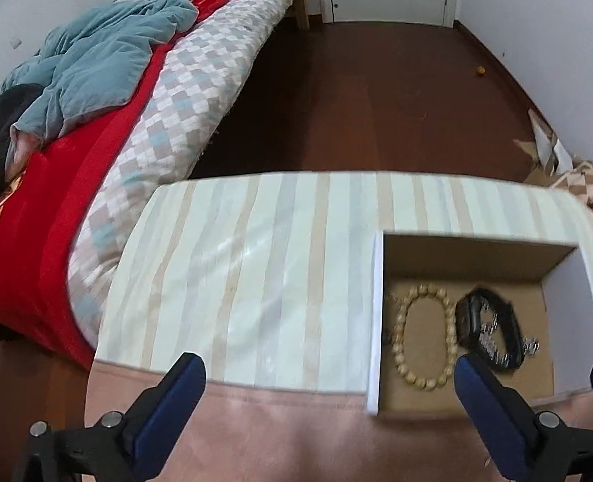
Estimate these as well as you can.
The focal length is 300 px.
Guess how far the surface at x=229, y=300 is from the lens. Use millimeters. Roughly is fine. Answer in JSON. Answer: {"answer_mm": 266}
The surface at x=467, y=167 to the surface at x=503, y=228, how far? Use millimeters. Roughly is fine. Answer in JSON. Answer: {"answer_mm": 741}
For my depth test, please say which of the surface at x=226, y=99 and the surface at x=467, y=167 is the farther object. Answer in JSON. Answer: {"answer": "surface at x=467, y=167"}
What's the camera depth reading for the surface at x=503, y=228? Use millimeters. Roughly is fine. Answer in JSON. Answer: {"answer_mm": 257}
